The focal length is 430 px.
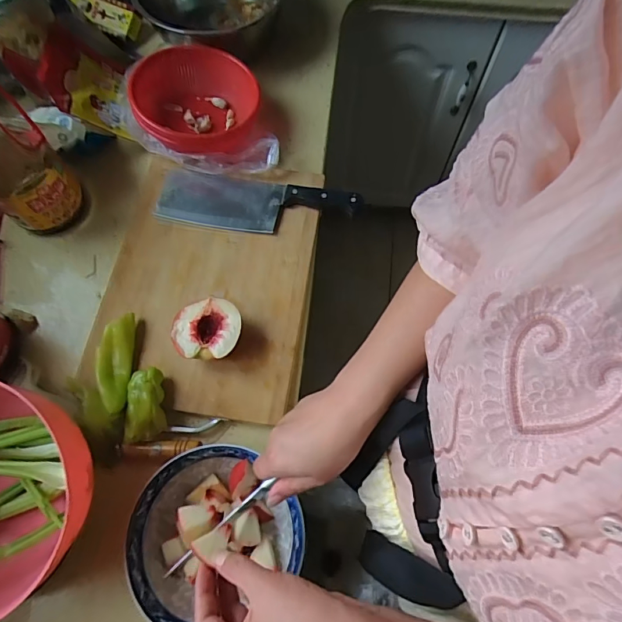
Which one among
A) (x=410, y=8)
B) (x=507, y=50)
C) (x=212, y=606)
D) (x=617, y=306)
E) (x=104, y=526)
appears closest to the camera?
(x=617, y=306)

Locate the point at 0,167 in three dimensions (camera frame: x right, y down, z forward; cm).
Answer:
(-34.1, -15.7, 47.8)

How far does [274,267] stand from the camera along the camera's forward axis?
55.2 cm

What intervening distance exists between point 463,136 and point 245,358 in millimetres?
969

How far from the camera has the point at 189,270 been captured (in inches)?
22.00

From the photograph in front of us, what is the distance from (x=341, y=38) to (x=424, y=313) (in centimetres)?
63.1

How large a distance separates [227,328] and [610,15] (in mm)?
406

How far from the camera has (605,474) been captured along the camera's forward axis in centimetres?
15.1

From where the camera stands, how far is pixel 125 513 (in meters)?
0.472

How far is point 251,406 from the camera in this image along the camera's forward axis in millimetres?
496

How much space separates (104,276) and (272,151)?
0.897 ft

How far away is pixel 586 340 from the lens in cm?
17.1

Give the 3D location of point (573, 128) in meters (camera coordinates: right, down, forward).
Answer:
(0.122, -0.085, 0.203)

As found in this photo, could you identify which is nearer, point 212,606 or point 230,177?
point 212,606

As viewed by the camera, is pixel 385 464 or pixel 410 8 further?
pixel 410 8

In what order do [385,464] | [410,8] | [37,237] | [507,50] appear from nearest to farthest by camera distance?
[385,464] < [37,237] < [410,8] < [507,50]

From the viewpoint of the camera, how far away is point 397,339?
35.2cm

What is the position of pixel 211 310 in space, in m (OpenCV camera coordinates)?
(-0.114, 0.000, 0.500)

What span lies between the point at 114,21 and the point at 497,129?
25.11 inches

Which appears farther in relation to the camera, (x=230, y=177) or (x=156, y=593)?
(x=230, y=177)

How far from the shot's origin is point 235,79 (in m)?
0.590

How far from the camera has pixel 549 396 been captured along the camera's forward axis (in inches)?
7.15

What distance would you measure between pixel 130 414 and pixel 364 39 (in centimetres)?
72.7
